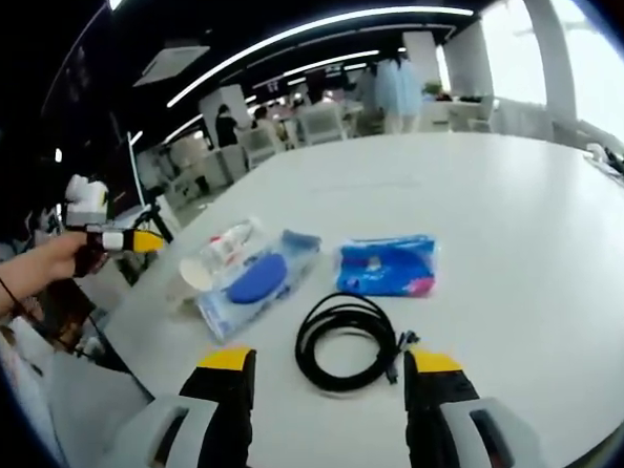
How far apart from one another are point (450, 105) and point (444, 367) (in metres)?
3.734

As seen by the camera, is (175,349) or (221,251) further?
(221,251)

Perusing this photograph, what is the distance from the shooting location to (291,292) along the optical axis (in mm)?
306

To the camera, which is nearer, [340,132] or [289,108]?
[340,132]

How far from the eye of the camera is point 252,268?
14.35 inches

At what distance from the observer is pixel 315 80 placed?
2731mm

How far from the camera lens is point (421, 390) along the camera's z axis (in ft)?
0.207

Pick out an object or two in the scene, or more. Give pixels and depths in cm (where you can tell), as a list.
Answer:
- bottle (226, 245): 40.1 cm
- cable (347, 342)
- blue packet (388, 267): 28.1 cm
- cup (189, 279): 29.6 cm
- pack (253, 281): 33.3 cm

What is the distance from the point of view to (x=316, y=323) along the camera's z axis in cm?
25.0

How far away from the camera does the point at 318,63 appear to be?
4.127 meters

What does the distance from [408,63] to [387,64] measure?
245 mm

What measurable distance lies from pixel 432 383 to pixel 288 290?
0.256 m

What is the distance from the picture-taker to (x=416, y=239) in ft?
0.946

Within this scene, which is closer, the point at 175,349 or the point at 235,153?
the point at 175,349

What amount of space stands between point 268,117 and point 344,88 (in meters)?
1.187

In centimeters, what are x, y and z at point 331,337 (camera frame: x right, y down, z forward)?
(2.1, 11.6, 23.0)

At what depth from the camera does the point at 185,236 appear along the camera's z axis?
0.627 meters

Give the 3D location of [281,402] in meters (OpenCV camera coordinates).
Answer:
(-0.035, 0.171, 0.177)
